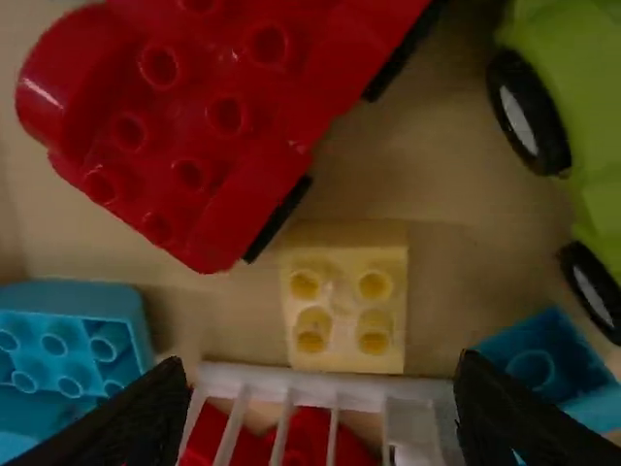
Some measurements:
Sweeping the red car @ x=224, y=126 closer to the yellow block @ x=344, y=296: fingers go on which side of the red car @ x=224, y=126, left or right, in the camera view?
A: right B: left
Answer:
B
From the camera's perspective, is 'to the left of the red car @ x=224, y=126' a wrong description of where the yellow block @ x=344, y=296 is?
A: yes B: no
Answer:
A
